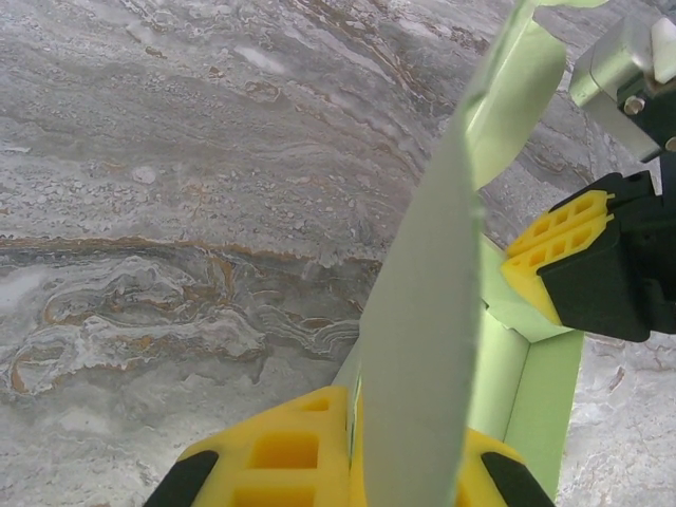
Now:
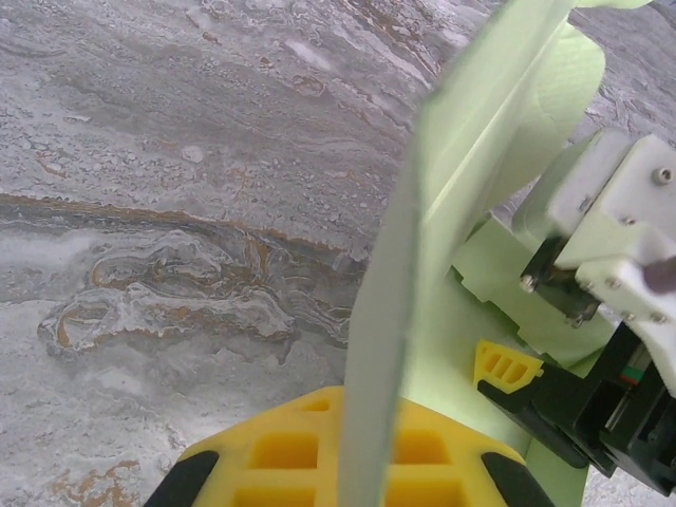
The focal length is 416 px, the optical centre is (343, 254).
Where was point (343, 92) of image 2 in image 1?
[300, 94]
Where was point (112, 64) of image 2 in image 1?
[50, 90]
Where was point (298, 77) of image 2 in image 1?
[251, 84]
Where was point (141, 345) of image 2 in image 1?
[103, 381]
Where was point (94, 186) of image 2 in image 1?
[40, 219]
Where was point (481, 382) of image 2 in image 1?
moved
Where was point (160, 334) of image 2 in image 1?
[123, 367]
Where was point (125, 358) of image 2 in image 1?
[87, 397]
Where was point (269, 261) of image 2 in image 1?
[234, 278]
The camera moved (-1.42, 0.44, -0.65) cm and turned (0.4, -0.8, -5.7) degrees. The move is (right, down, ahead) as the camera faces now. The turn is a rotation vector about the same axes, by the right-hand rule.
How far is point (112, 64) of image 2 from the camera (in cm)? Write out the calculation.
Match in image 1: (50, 90)
Lens distortion: small
Without the rotation = (50, 90) rotated by (-0.4, 0.8, 5.7) degrees = (77, 67)
Shift in x = 77 - 112 = -35 px
Pixels from centre = 77 - 343 = -266 px
Depth = (focal length * move right - pixels from centre * move ahead) / shift = (416 * (-1.42) - (-266) * (-0.65)) / (-35) = (-590.72 - 172.9) / (-35) = -763.62 / (-35) = 21.8 cm
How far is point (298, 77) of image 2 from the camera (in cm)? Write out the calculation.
Match in image 1: (251, 84)
Lens distortion: small
Without the rotation = (251, 84) rotated by (-0.4, 0.8, 5.7) degrees = (274, 80)
Shift in x = 274 - 298 = -24 px
Pixels from centre = 274 - 343 = -69 px
Depth = (focal length * move right - pixels from centre * move ahead) / shift = (416 * (-1.42) - (-69) * (-0.65)) / (-24) = (-590.72 - 44.85) / (-24) = -635.57 / (-24) = 26.5 cm
